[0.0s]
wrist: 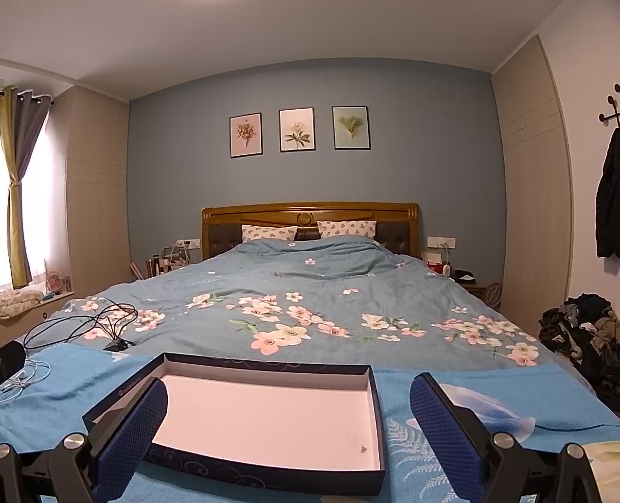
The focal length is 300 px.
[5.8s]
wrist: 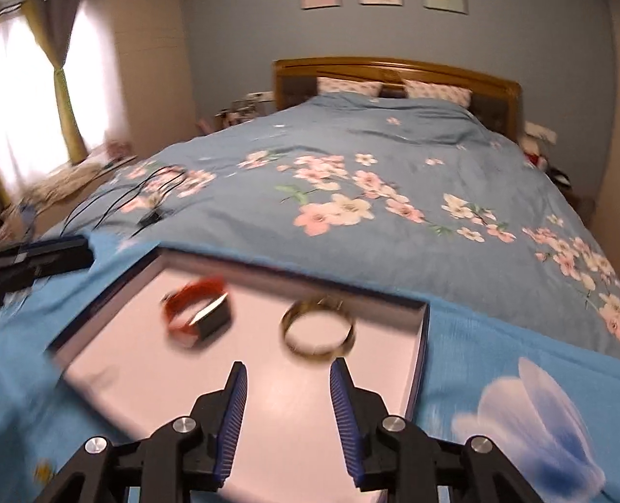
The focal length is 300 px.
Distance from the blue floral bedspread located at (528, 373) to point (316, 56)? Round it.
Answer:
Best guess: 241 centimetres.
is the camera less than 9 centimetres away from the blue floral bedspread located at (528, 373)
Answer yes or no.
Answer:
no
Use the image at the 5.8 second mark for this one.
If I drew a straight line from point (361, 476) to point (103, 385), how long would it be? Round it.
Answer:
Just about 24 centimetres.
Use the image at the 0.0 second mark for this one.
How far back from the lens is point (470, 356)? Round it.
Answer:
Around 59 centimetres.
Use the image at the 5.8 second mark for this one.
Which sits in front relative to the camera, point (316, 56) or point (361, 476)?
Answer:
Point (361, 476), I think.
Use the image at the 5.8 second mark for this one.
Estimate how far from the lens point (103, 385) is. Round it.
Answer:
19 centimetres from the camera.
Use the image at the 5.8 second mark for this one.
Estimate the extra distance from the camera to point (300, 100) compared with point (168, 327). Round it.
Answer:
Estimated 187 centimetres.
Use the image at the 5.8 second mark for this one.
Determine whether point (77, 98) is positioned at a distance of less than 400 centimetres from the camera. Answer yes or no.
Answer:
yes
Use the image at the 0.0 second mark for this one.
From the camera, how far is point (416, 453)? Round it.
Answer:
Somewhere near 23 centimetres.
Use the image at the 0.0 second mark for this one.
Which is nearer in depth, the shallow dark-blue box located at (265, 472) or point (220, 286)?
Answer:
It's the shallow dark-blue box located at (265, 472).
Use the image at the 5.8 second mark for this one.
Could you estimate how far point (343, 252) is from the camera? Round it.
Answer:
46 centimetres from the camera.
